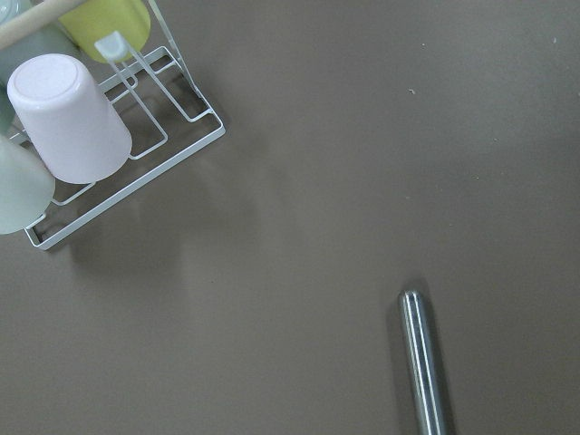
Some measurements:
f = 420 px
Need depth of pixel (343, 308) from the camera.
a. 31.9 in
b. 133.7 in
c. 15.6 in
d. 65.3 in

c

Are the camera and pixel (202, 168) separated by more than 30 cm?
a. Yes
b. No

a

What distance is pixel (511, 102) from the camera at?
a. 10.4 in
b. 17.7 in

b

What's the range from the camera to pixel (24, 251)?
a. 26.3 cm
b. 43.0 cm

b

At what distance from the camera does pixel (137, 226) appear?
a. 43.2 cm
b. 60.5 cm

a

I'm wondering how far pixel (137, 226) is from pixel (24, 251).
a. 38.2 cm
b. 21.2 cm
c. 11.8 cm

c

